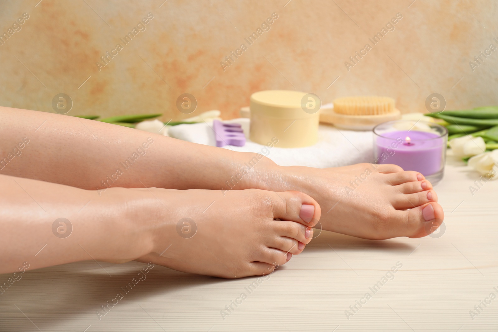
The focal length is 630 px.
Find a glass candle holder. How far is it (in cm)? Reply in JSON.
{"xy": [412, 147], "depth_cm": 87.5}
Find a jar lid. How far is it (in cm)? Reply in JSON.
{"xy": [279, 103], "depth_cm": 91.0}
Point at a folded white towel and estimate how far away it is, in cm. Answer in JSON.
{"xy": [310, 156], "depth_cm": 91.5}
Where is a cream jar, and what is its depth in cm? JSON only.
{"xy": [284, 118], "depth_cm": 91.0}
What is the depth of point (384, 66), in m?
1.063
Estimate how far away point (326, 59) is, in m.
1.058
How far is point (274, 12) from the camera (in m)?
1.026
